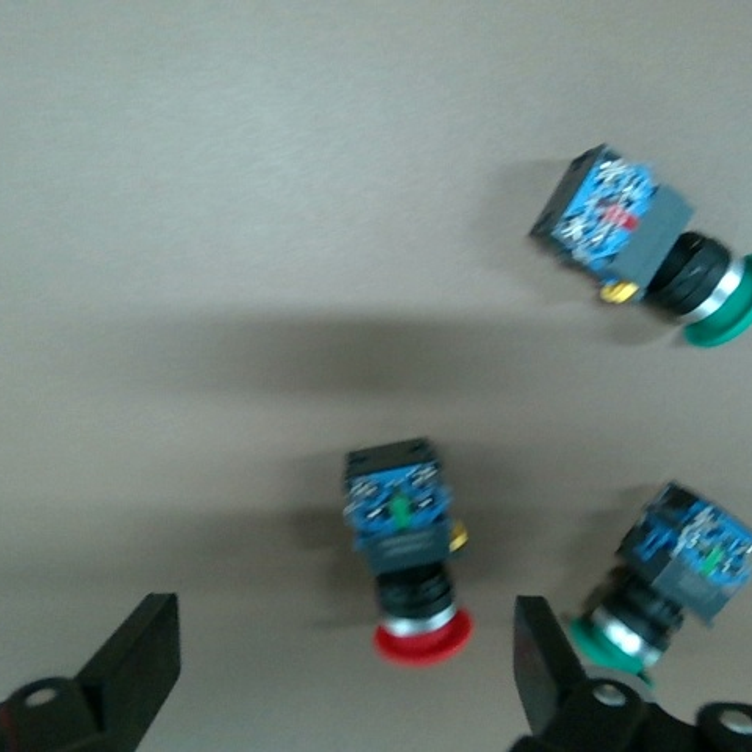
Give me the side offset to the button at (406,550), measured from the fingertips.
Answer:
right: 1.8 cm
would 4 cm of forward travel leave the gripper short of the button at (406,550)
a. No
b. Yes
Answer:
b.
